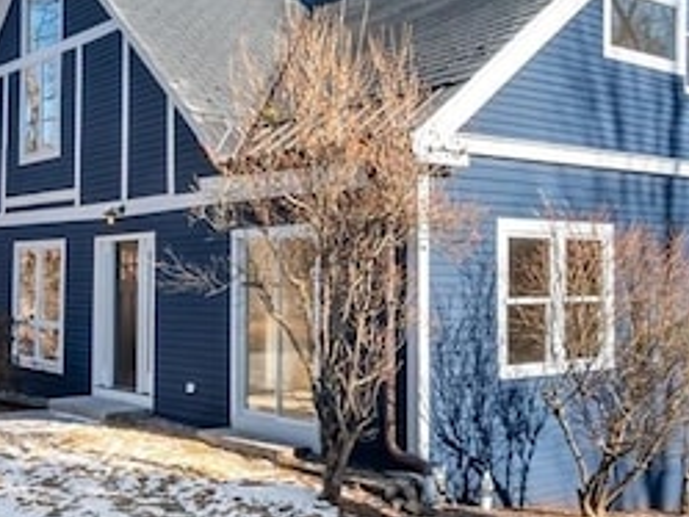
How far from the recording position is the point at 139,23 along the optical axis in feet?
38.7

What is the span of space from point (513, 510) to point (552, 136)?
3542mm

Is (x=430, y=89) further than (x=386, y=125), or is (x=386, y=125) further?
(x=430, y=89)

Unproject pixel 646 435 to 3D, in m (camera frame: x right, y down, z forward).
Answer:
(2.64, 1.54, 8.74)

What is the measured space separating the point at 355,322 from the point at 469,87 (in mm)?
2399

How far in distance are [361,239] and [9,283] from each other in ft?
28.7

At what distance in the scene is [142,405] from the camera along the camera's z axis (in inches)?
478

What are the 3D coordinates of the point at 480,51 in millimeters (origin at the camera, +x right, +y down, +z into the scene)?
(1282, -1960, 9267)

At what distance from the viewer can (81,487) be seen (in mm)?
8011

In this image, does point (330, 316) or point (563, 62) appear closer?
point (330, 316)

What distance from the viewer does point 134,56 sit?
12.1 meters

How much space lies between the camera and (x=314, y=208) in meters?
7.54

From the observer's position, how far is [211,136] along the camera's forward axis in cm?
1023

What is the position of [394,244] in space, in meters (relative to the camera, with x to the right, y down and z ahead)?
(0.39, -0.12, 7.75)

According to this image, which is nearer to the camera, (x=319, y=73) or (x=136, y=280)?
(x=319, y=73)

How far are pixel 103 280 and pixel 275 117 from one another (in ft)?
18.1

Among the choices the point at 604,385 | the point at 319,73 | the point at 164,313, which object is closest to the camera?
the point at 319,73

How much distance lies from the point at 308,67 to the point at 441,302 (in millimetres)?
2596

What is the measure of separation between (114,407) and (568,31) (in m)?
6.84

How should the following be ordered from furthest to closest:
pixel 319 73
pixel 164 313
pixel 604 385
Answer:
pixel 164 313 > pixel 604 385 > pixel 319 73

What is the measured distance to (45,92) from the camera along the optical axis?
14206mm

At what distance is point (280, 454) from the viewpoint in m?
9.39

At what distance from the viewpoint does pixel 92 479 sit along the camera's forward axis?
27.2 ft
